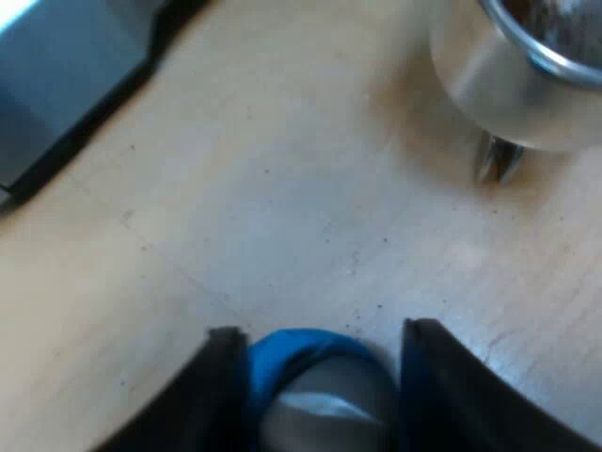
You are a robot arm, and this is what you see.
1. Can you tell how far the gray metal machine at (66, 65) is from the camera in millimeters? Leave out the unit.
156
